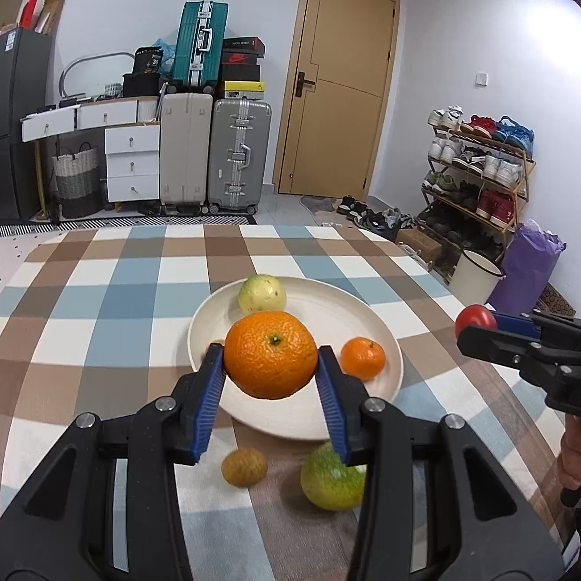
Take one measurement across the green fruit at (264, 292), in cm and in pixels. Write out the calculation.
Real size: about 5.3 cm
Endpoints: (238, 296), (284, 290)
Size in pixels = sqrt((284 - 238)^2 + (296 - 290)^2) = 46 px
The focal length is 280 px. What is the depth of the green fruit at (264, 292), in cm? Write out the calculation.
Depth = focal length * real size / size in pixels = 280 * 5.3 / 46 = 32.3 cm
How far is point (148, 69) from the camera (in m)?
1.401
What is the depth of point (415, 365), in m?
0.305
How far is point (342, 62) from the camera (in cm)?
197.2
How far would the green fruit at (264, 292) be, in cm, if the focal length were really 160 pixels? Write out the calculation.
Depth = focal length * real size / size in pixels = 160 * 5.3 / 46 = 18.4 cm
